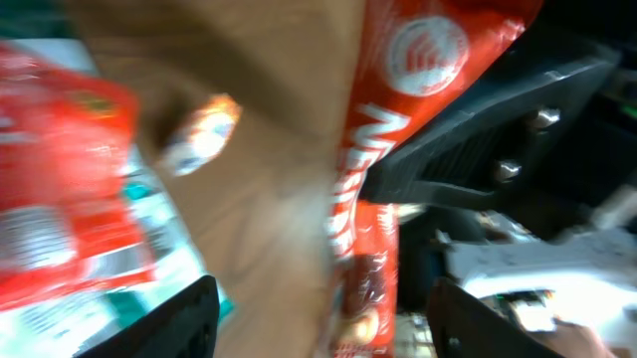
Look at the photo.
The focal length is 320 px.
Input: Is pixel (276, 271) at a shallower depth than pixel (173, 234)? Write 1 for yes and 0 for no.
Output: 0
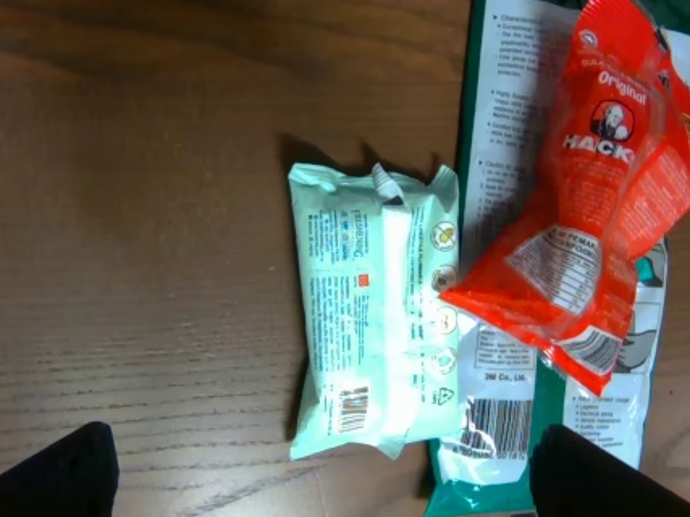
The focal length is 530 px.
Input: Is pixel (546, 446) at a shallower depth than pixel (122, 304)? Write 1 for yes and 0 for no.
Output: 1
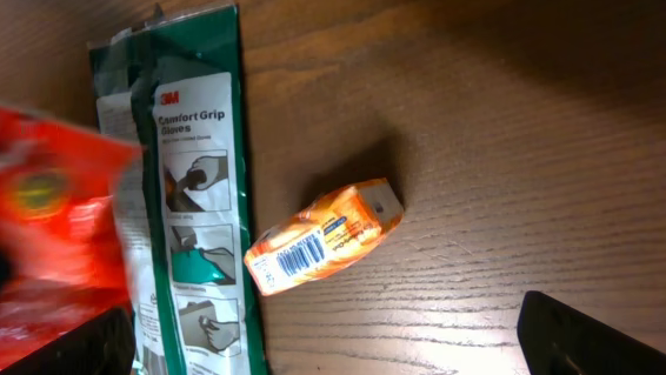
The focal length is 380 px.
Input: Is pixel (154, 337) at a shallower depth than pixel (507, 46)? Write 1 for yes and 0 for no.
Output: 0
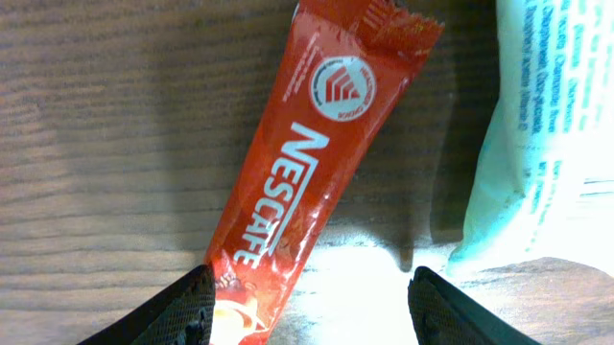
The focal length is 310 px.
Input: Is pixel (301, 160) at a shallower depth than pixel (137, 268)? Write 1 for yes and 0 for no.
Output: 1
